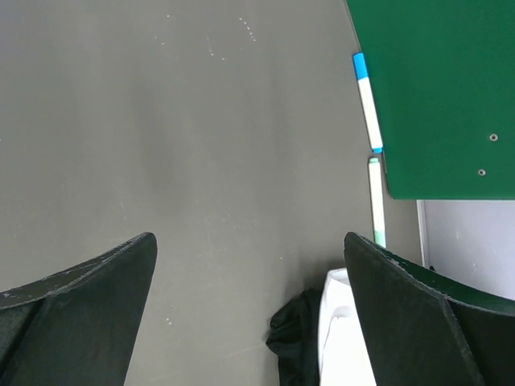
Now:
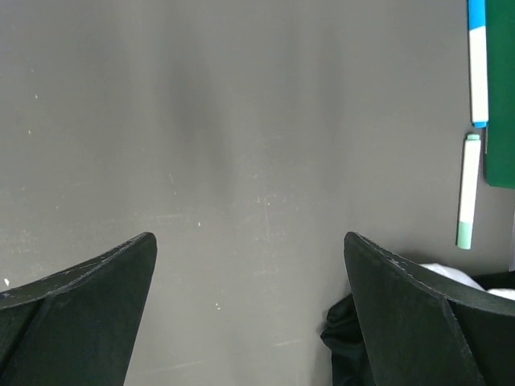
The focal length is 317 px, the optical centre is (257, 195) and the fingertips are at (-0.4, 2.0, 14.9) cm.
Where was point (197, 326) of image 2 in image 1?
[149, 342]
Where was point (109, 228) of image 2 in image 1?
[65, 253]
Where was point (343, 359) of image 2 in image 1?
[287, 361]
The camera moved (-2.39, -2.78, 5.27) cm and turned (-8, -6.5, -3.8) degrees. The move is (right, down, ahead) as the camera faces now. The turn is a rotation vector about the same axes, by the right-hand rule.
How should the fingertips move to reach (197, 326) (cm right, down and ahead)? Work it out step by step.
Same point in image 1: (149, 342)
Lens distortion: small
Corrected for the turn = (149, 342) rotated by (8, 6.5, 3.8) degrees = (185, 282)
Disparity in y = 282 − 326 = -44 px
Pixels from centre = 282 − 195 = 87 px
Depth = (focal length × move down − pixels from centre × move ahead) ÷ disparity = (317 × (-2.78) − 87 × 5.27) ÷ (-44) = (-881.26 − 458.49) ÷ (-44) = -1339.75 ÷ (-44) = 30.4 cm
Right of the camera = (x − centre x) × depth ÷ focal length = (197 − 257) × 30.4 ÷ 317 = -5.8 cm
Down from the camera = (y − centre y) × depth ÷ focal length = (326 − 195) × 30.4 ÷ 317 = 12.6 cm
From the fingertips = (right, down, depth) − fingertips = (-5.8, 12.6, 30.4) − (-0.4, 2.0, 14.9) = (-5.4, 10.6, 15.5) cm
Would closing now pinch that exact spot? no
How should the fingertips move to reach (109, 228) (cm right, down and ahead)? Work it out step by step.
Same point in image 1: (65, 253)
Lens distortion: small
Corrected for the turn = (65, 253) rotated by (8, 6.5, 3.8) degrees = (111, 195)
Disparity in y = 195 − 228 = -33 px
Pixels from centre = 195 − 195 = 0 px
Depth = (focal length × move down − pixels from centre × move ahead) ÷ disparity = (317 × (-2.78) − 0 × 5.27) ÷ (-33) = (-881.26 − 0) ÷ (-33) = -881.26 ÷ (-33) = 26.7 cm
Right of the camera = (x − centre x) × depth ÷ focal length = (109 − 257) × 26.7 ÷ 317 = -12.5 cm
Down from the camera = (y − centre y) × depth ÷ focal length = (228 − 195) × 26.7 ÷ 317 = 2.8 cm
From the fingertips = (right, down, depth) − fingertips = (-12.5, 2.8, 26.7) − (-0.4, 2.0, 14.9) = (-12.1, 0.8, 11.8) cm
Would closing now pinch that exact spot? no
